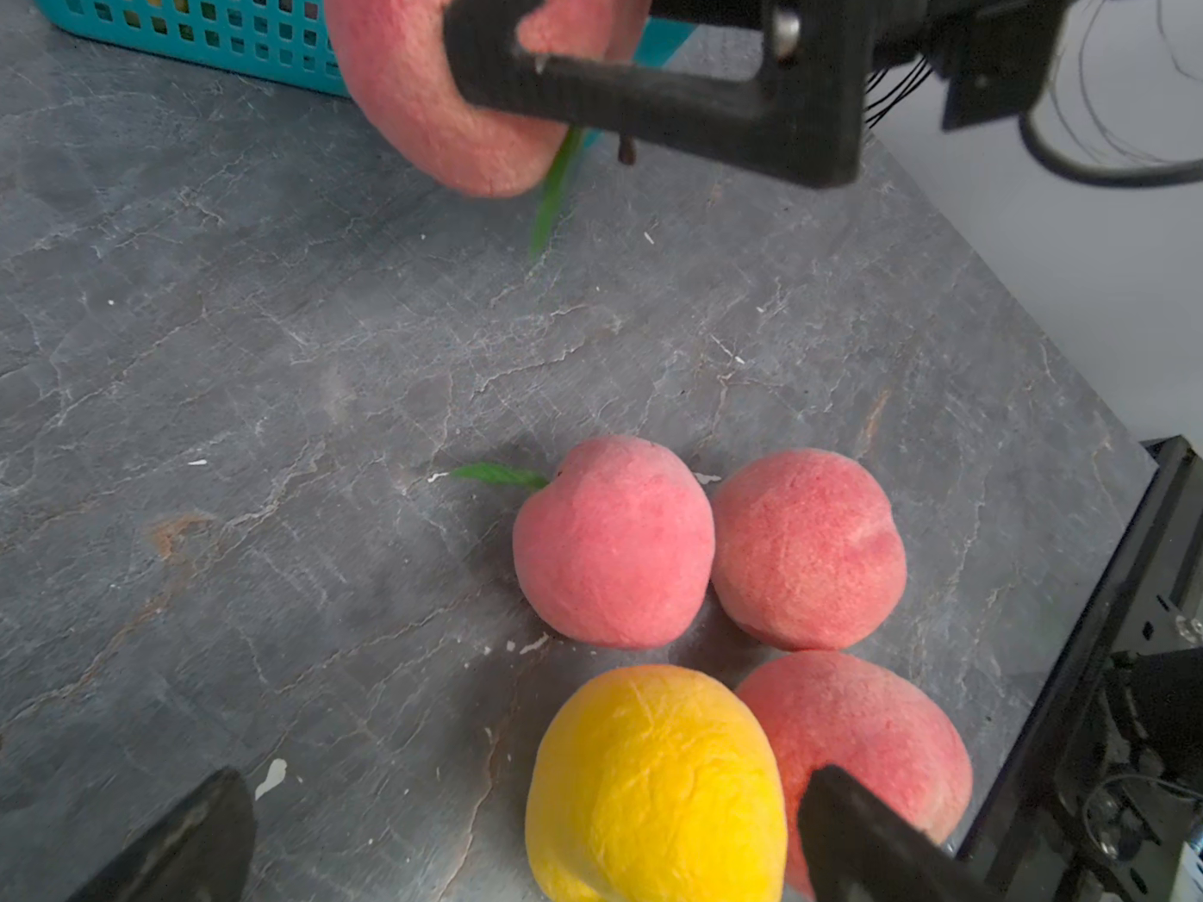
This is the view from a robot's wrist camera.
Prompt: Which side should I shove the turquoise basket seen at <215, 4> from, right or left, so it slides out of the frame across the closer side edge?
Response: right

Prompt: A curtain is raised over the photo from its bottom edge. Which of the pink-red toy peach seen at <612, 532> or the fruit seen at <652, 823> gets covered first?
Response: the fruit

